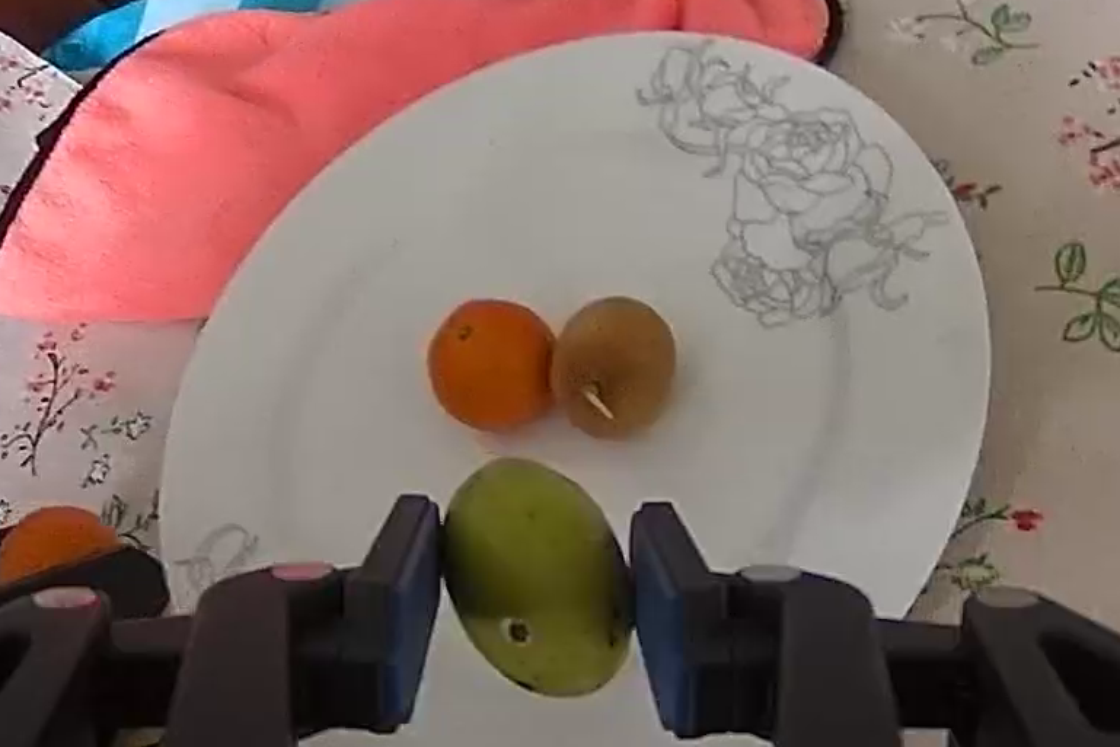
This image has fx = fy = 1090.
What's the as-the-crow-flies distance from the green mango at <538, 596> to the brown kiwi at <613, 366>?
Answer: ~9.8 centimeters
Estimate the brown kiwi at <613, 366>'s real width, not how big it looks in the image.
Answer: ~2.6 centimeters
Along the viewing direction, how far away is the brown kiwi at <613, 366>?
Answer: ~22.4 centimeters
